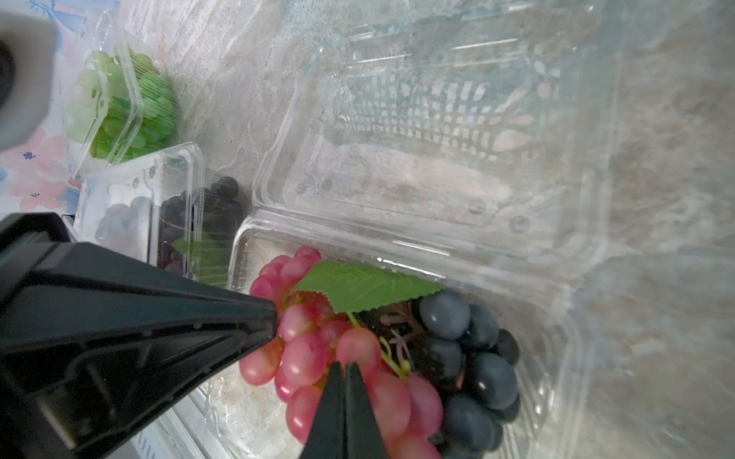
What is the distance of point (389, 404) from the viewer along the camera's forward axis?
91 mm

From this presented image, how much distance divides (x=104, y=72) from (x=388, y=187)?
355mm

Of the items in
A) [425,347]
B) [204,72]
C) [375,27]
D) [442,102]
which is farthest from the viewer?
[204,72]

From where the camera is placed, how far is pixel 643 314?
0.404ft

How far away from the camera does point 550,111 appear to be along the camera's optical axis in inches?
5.72

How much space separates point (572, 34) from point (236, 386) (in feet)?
1.162

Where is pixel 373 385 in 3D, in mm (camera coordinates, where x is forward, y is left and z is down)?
(95, -8, 53)

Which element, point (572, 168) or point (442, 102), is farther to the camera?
point (442, 102)

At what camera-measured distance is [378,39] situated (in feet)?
0.659

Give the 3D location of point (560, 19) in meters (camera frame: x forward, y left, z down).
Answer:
(0.146, -0.117, -0.111)

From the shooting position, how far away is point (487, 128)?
0.526 feet

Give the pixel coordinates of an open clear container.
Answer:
(557, 357)

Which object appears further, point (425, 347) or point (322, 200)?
point (322, 200)

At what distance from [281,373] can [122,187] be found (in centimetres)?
21.4

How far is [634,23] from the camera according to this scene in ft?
0.429

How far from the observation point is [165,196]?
192 mm

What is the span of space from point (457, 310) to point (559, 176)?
0.095 meters

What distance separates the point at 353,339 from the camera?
10.4 centimetres
